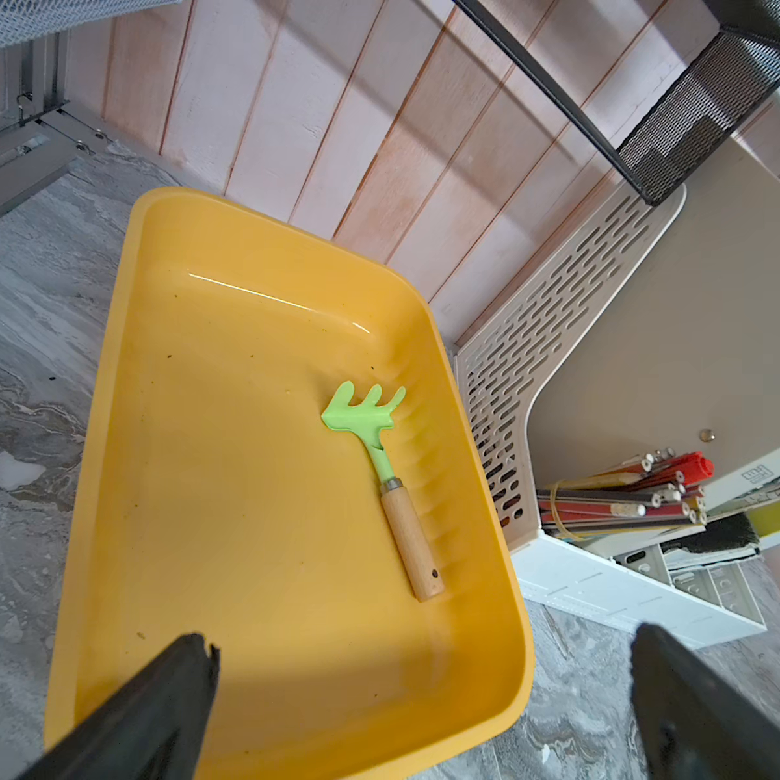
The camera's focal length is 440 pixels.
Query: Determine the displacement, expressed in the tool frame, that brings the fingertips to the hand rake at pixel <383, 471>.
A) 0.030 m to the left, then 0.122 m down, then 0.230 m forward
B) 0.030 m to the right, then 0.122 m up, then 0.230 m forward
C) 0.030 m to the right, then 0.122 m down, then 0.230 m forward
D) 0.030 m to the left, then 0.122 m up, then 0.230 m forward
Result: A) 0.030 m to the left, then 0.122 m down, then 0.230 m forward
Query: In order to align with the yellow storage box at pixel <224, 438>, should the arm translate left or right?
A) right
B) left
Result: B) left
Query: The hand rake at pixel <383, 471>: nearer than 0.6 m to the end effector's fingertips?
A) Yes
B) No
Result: A) Yes
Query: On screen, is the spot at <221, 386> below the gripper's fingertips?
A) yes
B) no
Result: B) no
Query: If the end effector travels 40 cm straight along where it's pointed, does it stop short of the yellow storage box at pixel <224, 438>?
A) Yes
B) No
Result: B) No
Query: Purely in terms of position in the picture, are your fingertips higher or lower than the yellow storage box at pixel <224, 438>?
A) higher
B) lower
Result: B) lower
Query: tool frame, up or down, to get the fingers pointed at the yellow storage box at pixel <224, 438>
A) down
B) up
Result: A) down
